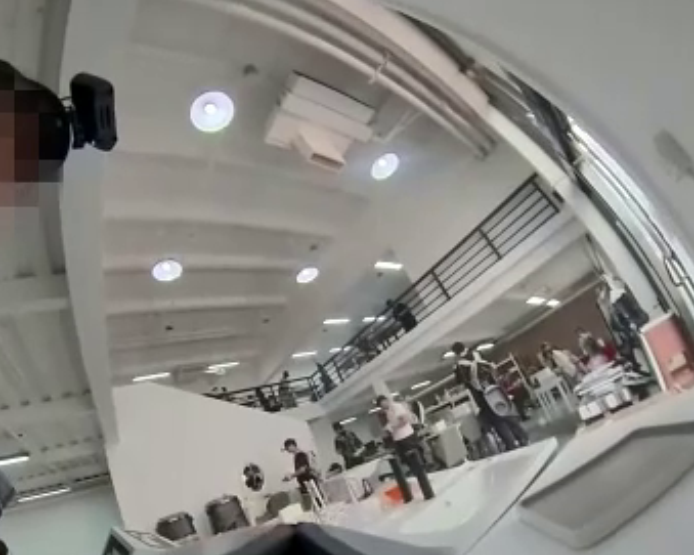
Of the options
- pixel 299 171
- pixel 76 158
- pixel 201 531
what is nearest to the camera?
pixel 76 158

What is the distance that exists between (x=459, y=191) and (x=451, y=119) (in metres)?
1.31

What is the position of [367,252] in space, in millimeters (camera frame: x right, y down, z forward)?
(414, -499, 6491)

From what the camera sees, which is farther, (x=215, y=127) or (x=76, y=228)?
(x=215, y=127)

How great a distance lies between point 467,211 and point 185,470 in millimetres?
6287

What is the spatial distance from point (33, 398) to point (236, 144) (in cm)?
400.3

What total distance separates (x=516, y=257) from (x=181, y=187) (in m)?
5.17

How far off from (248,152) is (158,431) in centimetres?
433.5

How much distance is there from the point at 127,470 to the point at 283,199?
4.88 meters

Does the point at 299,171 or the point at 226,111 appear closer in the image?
the point at 226,111

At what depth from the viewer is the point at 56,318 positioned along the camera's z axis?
159.3 centimetres

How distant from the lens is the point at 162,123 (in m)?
3.50

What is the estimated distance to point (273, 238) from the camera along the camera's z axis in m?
5.90

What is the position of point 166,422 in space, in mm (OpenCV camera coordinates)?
(-2743, 2098, 3821)

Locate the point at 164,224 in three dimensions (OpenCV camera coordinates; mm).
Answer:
(-2761, -964, 4451)

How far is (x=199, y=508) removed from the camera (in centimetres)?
313.9

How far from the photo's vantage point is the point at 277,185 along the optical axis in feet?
16.77

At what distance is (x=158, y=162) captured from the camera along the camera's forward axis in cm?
381.1

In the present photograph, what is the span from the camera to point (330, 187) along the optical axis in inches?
223.25

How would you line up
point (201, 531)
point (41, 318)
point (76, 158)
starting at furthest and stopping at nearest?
1. point (201, 531)
2. point (41, 318)
3. point (76, 158)

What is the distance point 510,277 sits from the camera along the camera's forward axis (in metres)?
5.03

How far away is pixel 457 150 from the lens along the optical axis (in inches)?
229.10
